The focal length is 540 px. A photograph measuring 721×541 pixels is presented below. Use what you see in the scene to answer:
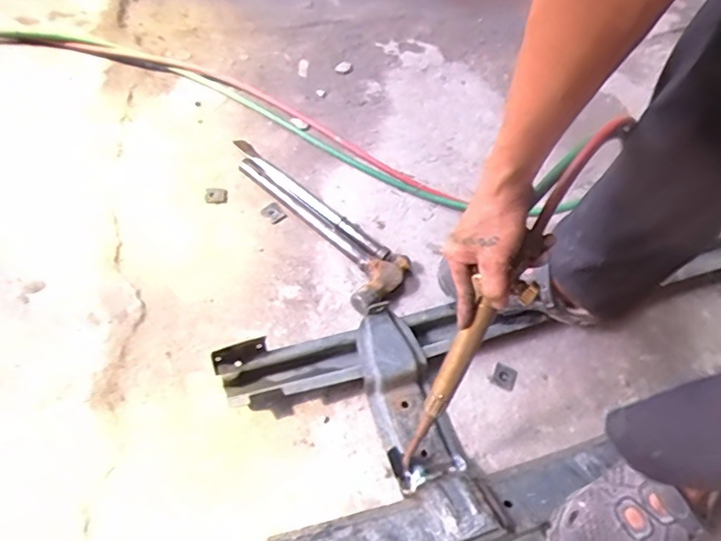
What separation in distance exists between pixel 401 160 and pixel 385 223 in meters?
0.148

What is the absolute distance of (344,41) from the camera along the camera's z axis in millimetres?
1158

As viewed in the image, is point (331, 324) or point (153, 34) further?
point (153, 34)

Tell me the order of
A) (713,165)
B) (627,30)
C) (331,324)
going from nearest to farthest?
(627,30) → (713,165) → (331,324)

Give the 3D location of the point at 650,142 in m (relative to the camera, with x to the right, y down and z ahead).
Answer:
(0.287, -0.127, 0.537)

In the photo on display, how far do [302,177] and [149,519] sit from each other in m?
0.575

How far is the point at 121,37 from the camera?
1096mm

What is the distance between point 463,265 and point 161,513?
0.499m

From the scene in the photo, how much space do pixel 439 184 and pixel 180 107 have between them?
508 mm

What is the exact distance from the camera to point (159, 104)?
1.030m

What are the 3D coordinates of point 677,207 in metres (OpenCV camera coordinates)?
(0.336, -0.067, 0.575)

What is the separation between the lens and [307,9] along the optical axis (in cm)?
118.4

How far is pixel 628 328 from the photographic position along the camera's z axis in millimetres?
882

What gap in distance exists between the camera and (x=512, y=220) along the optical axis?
0.476m

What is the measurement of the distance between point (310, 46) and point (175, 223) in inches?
20.03

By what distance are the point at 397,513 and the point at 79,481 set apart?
40.2 centimetres

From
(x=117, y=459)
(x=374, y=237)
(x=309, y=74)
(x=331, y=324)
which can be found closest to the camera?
(x=117, y=459)

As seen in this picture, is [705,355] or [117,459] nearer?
[117,459]

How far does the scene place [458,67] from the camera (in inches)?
45.29

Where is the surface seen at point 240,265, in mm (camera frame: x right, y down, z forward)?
(-194, -8, 875)

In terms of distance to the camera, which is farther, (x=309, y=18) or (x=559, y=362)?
(x=309, y=18)

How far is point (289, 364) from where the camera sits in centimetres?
76.2

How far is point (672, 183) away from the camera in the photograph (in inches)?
21.89
